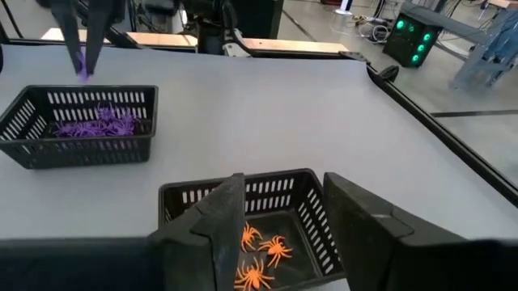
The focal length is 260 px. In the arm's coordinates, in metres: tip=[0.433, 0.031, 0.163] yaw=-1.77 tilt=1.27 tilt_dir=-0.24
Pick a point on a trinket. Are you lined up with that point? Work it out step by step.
Trinket: at (82, 71)
Where the gripper would land if lowered straight down: below the picture
Gap right in the picture ≈ -0.171 m
Gap up in the picture ≈ 0.156 m
Picture right, in the arm's axes = (cos(yaw), sin(yaw)) = (cos(-1.77), sin(-1.77)) = (-0.198, -0.980)
Picture up, in the arm's axes = (-sin(yaw), cos(yaw)) = (0.980, -0.198)
Move = gap right * picture right + gap up * picture up = -0.171 * (-0.198, -0.980) + 0.156 * (0.980, -0.198) = (0.187, 0.137) m
New position = tip + move = (0.433, 0.031) + (0.187, 0.137) = (0.620, 0.168) m
Distance to move = sqrt(0.187^2 + 0.137^2) = 0.232 m
Lined up (within 0.02 m)? 0.232 >= 0.02, so no
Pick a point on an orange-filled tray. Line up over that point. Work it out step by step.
Orange-filled tray: at (279, 224)
Where the gripper would land if lowered straight down: below the picture
Gap right in the picture ≈ 0.029 m
Gap up in the picture ≈ 0.093 m
Picture right, in the arm's axes = (cos(yaw), sin(yaw)) = (cos(-1.77), sin(-1.77)) = (-0.198, -0.980)
Picture up, in the arm's axes = (-sin(yaw), cos(yaw)) = (0.980, -0.198)
Move = gap right * picture right + gap up * picture up = 0.029 * (-0.198, -0.980) + 0.093 * (0.980, -0.198) = (0.085, -0.047) m
New position = tip + move = (0.433, 0.031) + (0.085, -0.047) = (0.518, -0.016) m
Distance to move = sqrt(0.085^2 + (-0.047)^2) = 0.097 m
Lined up before moving (within 0.02 m)? 0.097 >= 0.02, so no
